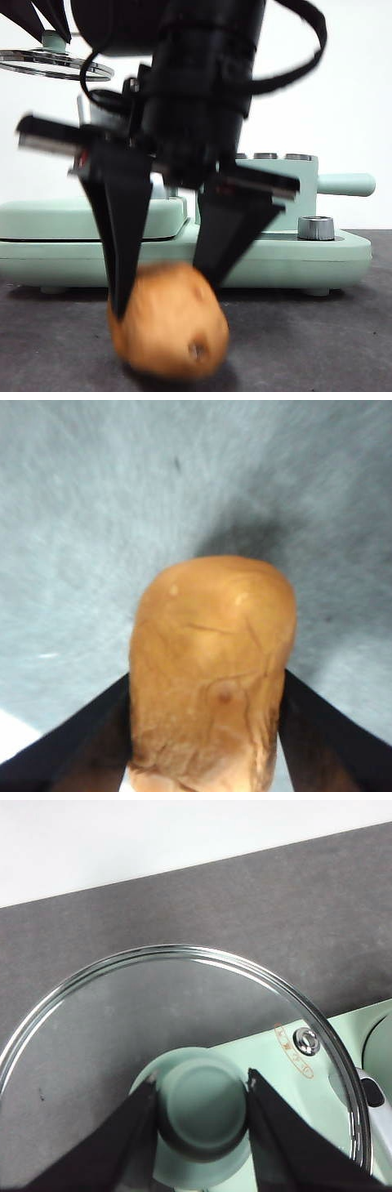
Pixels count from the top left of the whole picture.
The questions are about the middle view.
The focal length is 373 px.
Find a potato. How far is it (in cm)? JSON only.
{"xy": [215, 644], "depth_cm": 9.3}
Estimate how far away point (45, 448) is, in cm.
14.2
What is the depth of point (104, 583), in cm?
15.5
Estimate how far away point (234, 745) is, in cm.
9.4
